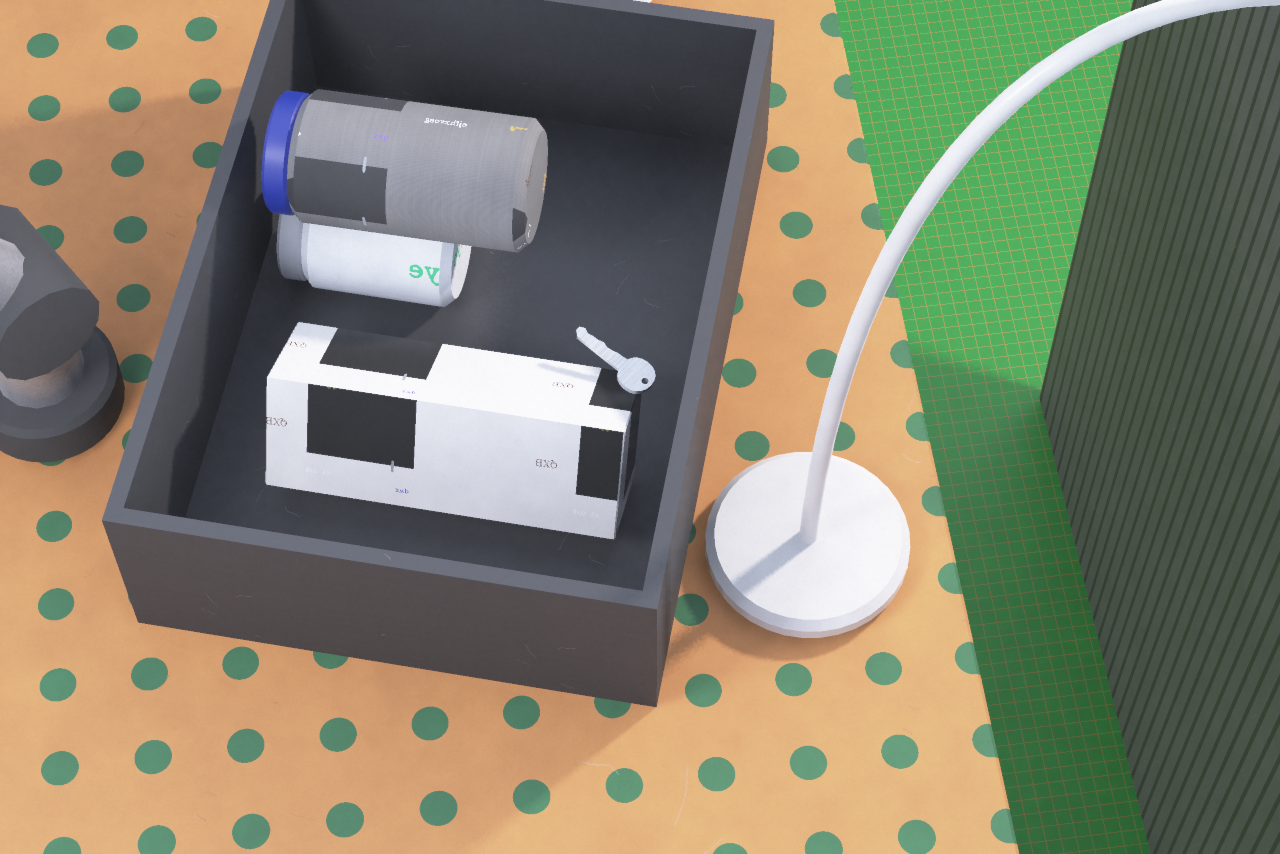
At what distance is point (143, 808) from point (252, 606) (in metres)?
0.125

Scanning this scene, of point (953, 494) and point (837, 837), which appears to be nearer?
point (837, 837)

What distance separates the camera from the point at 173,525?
4.734 feet

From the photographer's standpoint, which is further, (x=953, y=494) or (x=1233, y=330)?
(x=953, y=494)

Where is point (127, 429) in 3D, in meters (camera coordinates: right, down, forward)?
(-0.304, 0.001, 1.614)

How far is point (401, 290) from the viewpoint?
161.6 centimetres

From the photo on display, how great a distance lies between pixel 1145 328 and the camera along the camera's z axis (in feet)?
7.454

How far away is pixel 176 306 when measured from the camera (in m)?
1.515

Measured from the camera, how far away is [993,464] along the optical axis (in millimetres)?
2679

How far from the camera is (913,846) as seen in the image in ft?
4.844

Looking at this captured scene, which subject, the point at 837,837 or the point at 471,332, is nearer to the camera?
the point at 837,837

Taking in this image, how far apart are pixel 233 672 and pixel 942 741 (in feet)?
1.310

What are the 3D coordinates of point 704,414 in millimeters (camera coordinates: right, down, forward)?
(37, -7, 1541)

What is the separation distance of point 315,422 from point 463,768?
0.692 feet

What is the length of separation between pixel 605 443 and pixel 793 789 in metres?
0.217

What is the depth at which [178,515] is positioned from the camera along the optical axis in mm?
1564

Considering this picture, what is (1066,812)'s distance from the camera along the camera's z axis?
2489 mm
